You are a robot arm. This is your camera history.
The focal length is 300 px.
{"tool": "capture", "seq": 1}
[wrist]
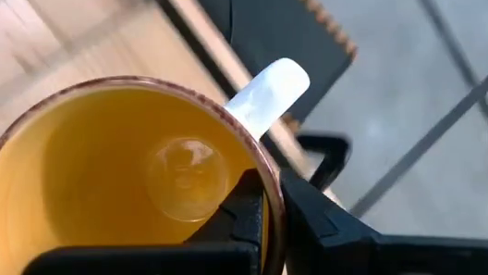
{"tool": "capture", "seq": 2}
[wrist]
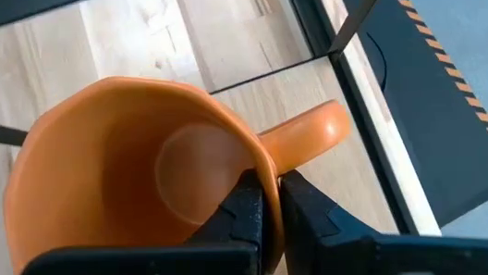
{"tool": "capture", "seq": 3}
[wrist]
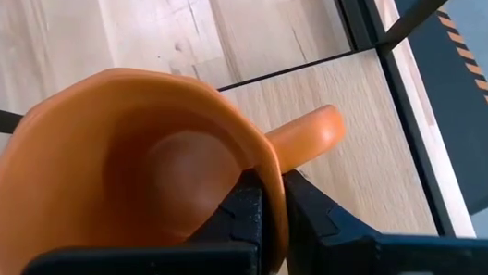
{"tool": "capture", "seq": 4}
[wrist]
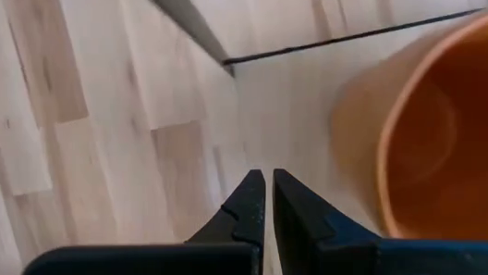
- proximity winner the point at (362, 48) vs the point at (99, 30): The point at (362, 48).
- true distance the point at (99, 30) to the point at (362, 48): 182 mm.
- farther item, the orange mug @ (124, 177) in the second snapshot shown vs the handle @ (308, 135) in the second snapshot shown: The orange mug.
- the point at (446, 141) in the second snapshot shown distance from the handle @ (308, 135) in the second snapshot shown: 1169 mm.
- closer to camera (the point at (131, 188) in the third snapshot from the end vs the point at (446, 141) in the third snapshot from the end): The point at (131, 188) in the third snapshot from the end.
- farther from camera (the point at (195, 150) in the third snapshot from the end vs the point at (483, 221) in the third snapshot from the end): The point at (483, 221) in the third snapshot from the end.
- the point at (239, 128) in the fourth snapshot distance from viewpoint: 222 mm.
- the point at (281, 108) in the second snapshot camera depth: 210 mm.
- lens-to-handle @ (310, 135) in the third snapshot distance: 102 mm.
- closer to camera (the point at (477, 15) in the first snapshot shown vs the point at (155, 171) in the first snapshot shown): The point at (155, 171) in the first snapshot shown.
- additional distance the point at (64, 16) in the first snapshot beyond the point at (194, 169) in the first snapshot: 150 mm.
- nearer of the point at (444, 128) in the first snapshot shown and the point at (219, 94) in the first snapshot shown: The point at (219, 94) in the first snapshot shown.
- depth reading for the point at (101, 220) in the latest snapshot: 237 mm.
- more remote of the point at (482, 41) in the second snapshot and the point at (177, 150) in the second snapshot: The point at (482, 41) in the second snapshot.
